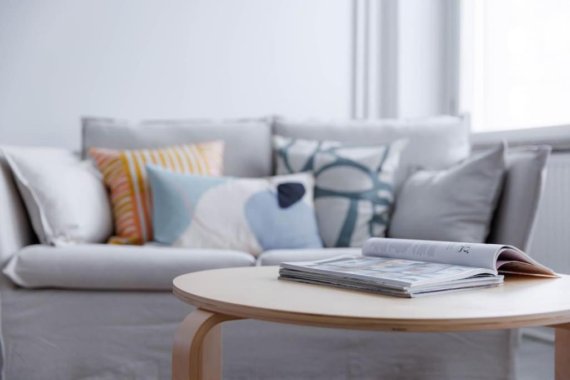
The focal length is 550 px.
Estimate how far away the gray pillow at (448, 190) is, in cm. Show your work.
Edges: (399, 192), (500, 192)
True span ≈ 30.6 cm
Span in the image = 500 - 399 = 101 px
Distance from the camera = focal length · true span / span in the image = 550 · 30.6 / 101 = 166.6 cm
